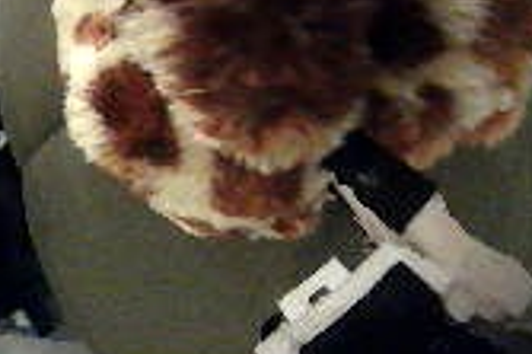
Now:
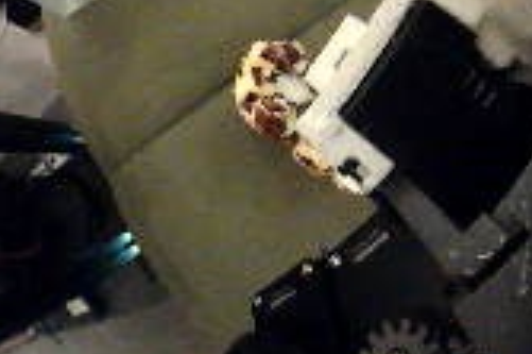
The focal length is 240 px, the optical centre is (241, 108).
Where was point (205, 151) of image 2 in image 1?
hidden
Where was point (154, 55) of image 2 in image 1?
out of view
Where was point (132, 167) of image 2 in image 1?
[38, 162]
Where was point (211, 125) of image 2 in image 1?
hidden
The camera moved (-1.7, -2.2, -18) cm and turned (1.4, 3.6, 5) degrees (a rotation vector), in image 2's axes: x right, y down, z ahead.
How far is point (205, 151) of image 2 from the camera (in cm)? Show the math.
In image 1: hidden, so can't triangulate
Estimated depth ≈ 30.9 cm
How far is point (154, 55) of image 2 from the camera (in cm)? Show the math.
In image 1: out of view, so can't triangulate
Estimated depth ≈ 34.0 cm
